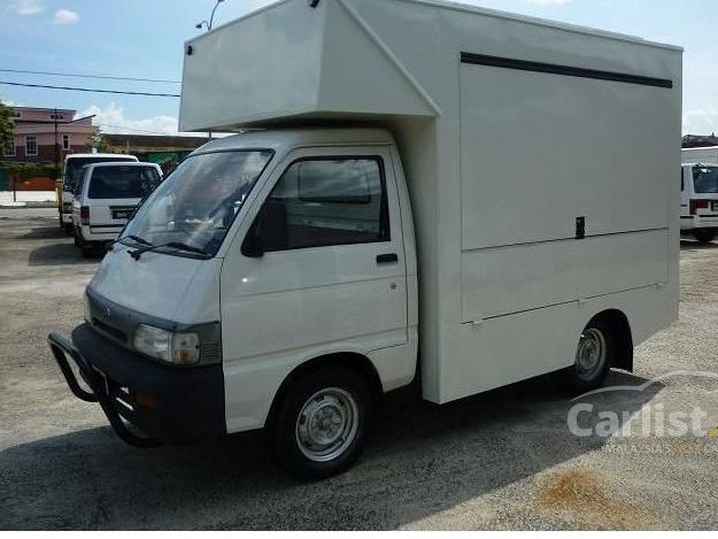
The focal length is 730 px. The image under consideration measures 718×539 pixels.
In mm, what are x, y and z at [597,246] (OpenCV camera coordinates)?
(1986, -190, 5954)

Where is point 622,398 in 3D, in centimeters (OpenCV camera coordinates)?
(227, 111, 623)

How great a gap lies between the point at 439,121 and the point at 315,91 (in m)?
0.95

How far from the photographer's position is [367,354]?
4.67 meters

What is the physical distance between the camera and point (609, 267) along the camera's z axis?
6.08m

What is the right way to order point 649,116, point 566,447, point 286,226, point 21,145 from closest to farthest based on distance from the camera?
point 286,226, point 566,447, point 649,116, point 21,145

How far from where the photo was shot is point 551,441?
5.28m

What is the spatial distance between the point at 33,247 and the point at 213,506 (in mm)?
15564

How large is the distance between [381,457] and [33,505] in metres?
2.14

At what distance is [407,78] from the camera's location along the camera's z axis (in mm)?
4622

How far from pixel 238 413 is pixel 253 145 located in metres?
1.69

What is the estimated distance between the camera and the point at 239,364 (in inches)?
164

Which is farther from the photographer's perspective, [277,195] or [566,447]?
[566,447]

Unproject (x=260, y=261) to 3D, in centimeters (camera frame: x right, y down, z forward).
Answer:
(-57, -5, 423)

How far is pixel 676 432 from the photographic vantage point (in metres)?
5.43

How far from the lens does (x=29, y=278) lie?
42.5 ft

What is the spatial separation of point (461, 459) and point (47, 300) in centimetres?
787

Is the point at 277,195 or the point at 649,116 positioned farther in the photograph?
the point at 649,116

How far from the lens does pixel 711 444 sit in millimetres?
5197

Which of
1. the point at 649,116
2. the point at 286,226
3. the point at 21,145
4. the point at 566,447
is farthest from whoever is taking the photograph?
the point at 21,145

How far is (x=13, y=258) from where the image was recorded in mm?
16024

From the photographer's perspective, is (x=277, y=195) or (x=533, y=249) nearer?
(x=277, y=195)

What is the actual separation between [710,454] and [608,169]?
7.73 ft
